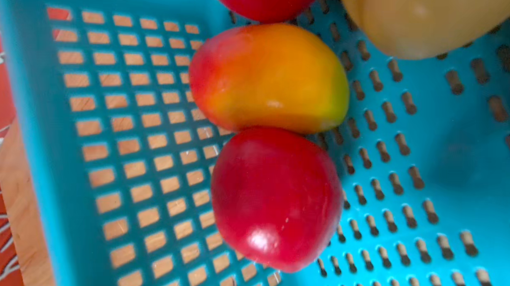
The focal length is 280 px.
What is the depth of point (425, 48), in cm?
9.2
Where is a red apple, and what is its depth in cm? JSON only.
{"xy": [277, 188], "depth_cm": 10.8}
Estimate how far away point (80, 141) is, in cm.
11.8
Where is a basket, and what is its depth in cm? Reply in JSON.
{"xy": [108, 7], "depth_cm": 14.5}
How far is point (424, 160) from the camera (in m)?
0.125
